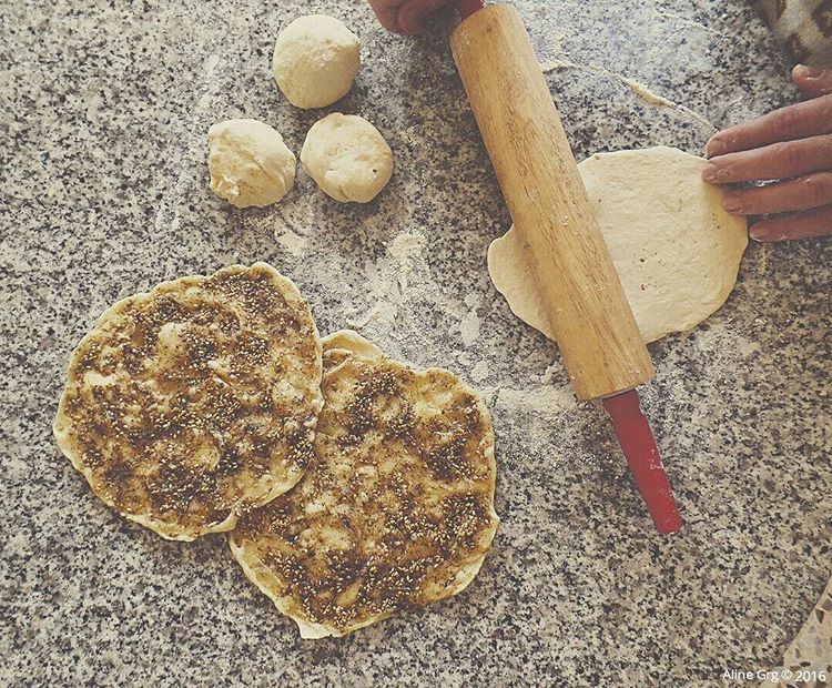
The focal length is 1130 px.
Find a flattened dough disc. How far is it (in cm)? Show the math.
Pixel: (646, 242)
Edges: (490, 273), (746, 222)
Apparent span = √((746 - 490)² + (273 - 222)²) = 261 px
True span ≈ 16.7 cm
Depth = focal length · true span / apparent span = 1130 · 16.7 / 261 = 72.3 cm
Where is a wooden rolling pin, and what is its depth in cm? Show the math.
Pixel: (550, 204)
Edges: (477, 11), (617, 391)
Apparent span = √((617 - 477)² + (391 - 11)²) = 405 px
True span ≈ 24.8 cm
Depth = focal length · true span / apparent span = 1130 · 24.8 / 405 = 69.2 cm
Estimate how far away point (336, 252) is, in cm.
74.2
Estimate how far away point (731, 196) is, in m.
0.73
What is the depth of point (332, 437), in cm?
71.4
